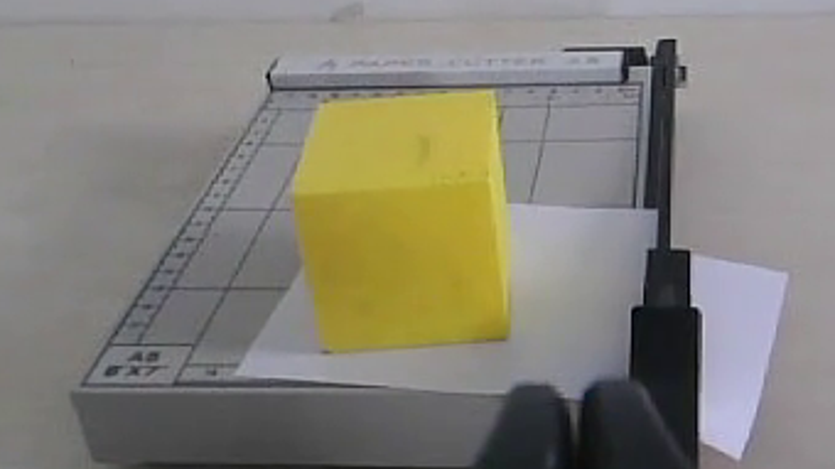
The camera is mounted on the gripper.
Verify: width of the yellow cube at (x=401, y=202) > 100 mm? No
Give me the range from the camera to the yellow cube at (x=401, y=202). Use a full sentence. The camera is separated from the yellow cube at (x=401, y=202) by 35.9 cm.
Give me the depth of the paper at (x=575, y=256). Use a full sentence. Looking through the camera, the paper at (x=575, y=256) is about 42.3 cm away.
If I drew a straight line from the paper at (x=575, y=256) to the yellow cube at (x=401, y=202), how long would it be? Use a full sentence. The paper at (x=575, y=256) and the yellow cube at (x=401, y=202) are 8.5 cm apart.
